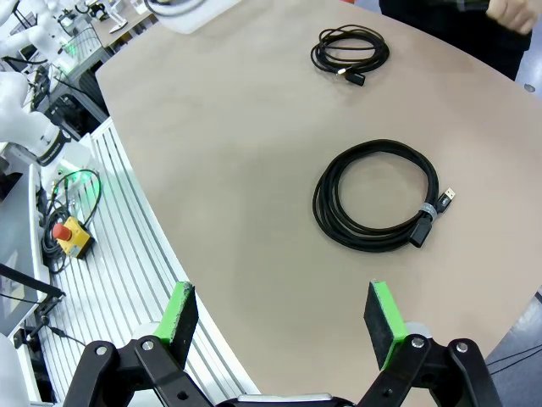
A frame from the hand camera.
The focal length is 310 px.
| the banded coil at pixel (377, 195) depth estimate | 0.366 m |
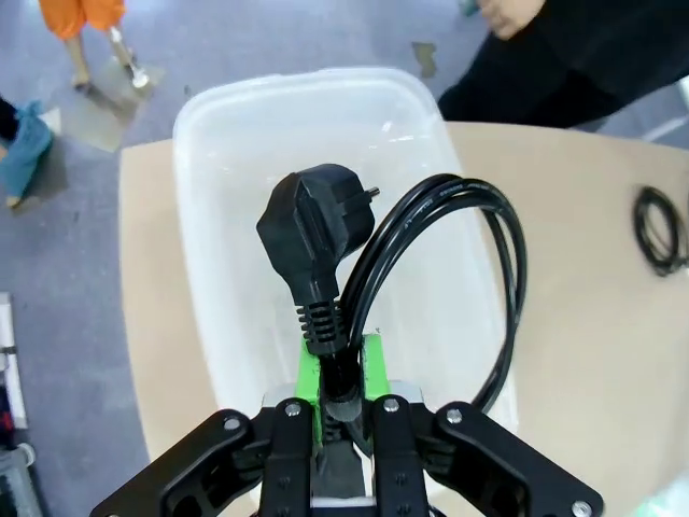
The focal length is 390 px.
| the bin at pixel (216, 120) depth estimate | 0.293 m |
